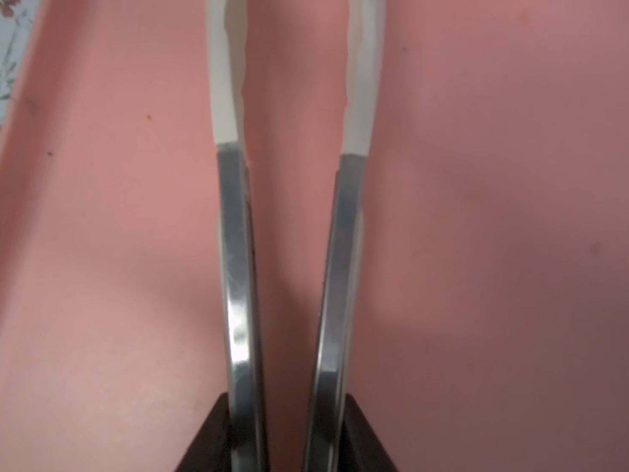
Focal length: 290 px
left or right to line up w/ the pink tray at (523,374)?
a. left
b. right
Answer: b
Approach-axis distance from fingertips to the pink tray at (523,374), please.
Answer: 0.008 m.
